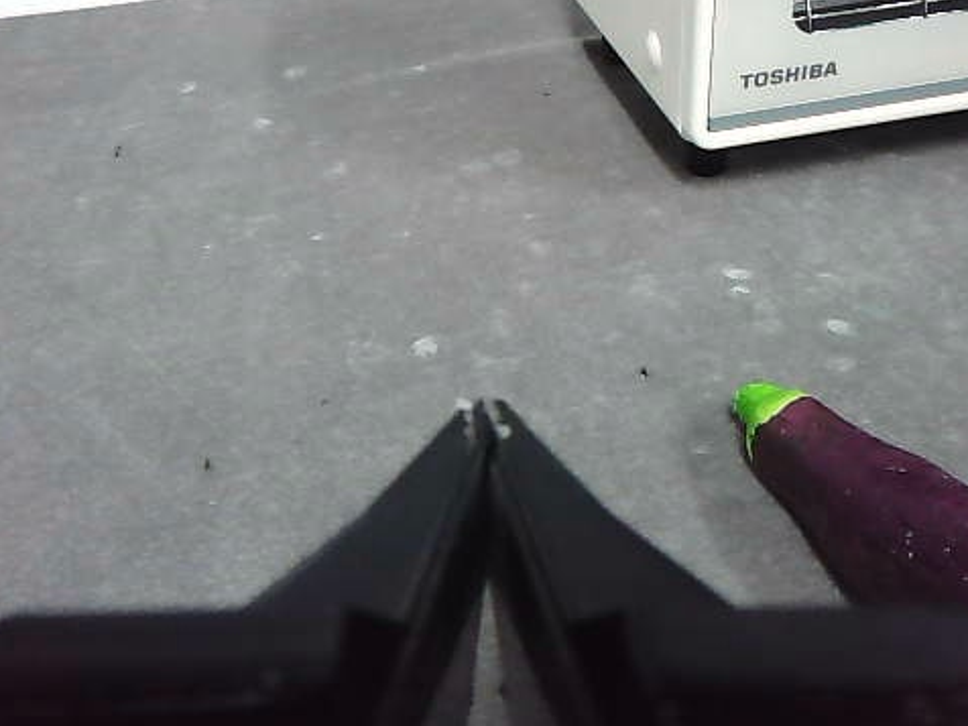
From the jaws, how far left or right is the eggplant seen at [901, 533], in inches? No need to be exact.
Right by 4in.

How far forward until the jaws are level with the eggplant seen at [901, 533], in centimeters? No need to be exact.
8cm.

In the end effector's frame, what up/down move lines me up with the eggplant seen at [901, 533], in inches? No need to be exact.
Down by 3in.

